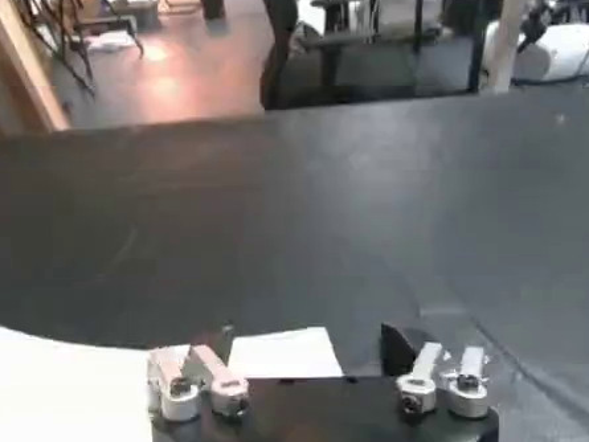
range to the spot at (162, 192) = 0.361 m
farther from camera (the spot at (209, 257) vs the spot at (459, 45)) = the spot at (459, 45)
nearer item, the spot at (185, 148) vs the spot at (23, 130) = the spot at (185, 148)
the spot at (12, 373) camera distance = 0.226 m
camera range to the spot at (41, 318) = 0.259 m
